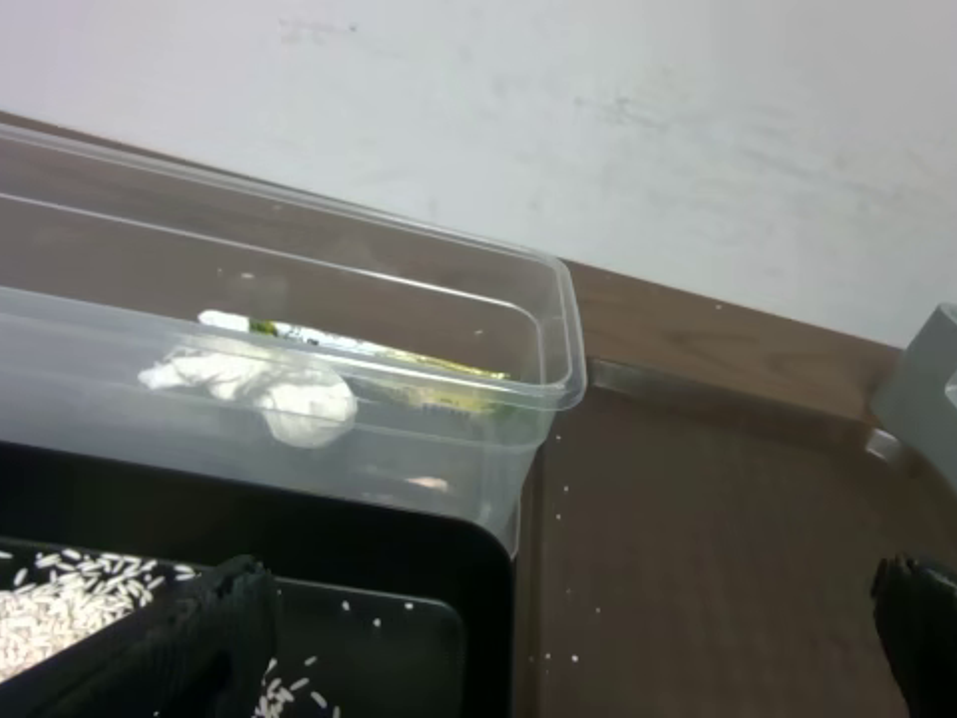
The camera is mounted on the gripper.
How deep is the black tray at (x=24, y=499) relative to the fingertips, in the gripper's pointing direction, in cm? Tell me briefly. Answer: Still 12.0 cm.
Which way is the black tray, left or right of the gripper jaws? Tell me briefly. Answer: From what I can see, left.
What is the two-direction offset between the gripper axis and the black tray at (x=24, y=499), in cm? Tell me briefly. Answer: It's 20.3 cm left and 7.9 cm down.
